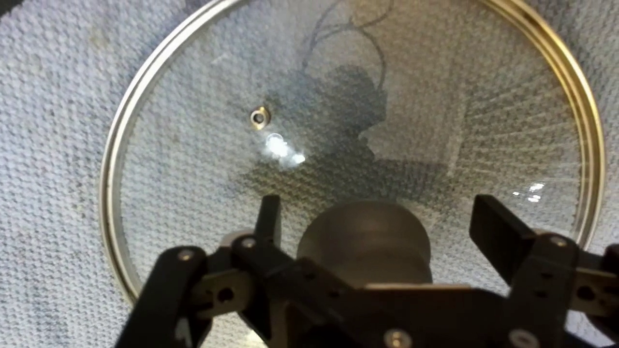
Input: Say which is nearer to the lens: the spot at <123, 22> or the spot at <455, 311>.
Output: The spot at <455, 311>.
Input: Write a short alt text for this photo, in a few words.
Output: Robot gripper over a glass lid
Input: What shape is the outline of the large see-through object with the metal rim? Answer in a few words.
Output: Round, like a circle
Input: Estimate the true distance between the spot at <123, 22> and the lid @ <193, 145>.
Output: 6.3cm.
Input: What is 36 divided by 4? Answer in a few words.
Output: It is nine
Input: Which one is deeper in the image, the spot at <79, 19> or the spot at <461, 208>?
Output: The spot at <461, 208>.
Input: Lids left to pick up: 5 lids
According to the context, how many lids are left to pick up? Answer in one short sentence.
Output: There are 5 lids left to pick up.
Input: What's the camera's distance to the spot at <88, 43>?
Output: 16.4cm.
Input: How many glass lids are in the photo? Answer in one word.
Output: One
